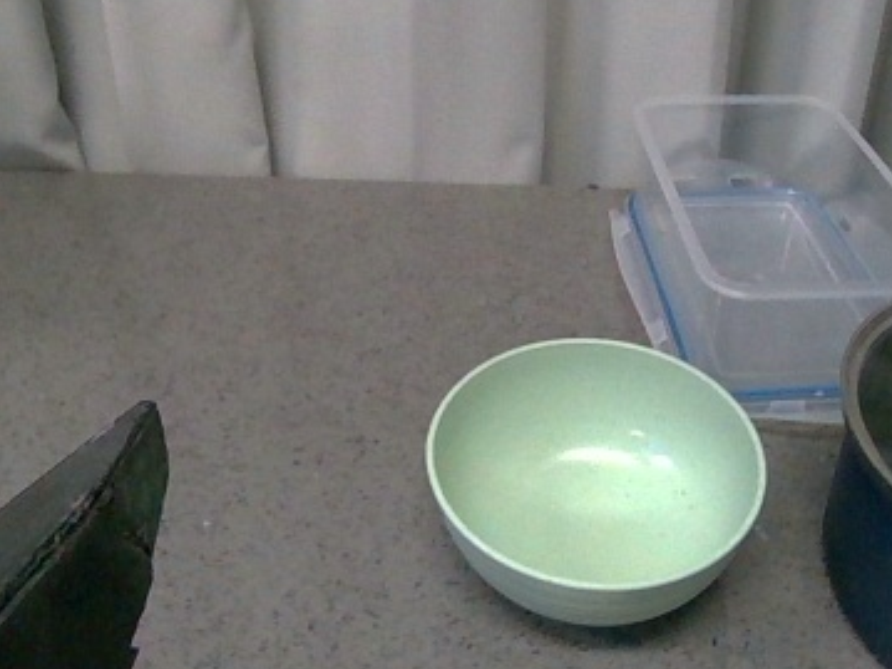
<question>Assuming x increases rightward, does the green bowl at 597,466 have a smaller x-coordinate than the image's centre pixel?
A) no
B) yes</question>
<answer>A</answer>
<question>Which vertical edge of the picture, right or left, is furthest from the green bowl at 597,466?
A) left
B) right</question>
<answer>A</answer>
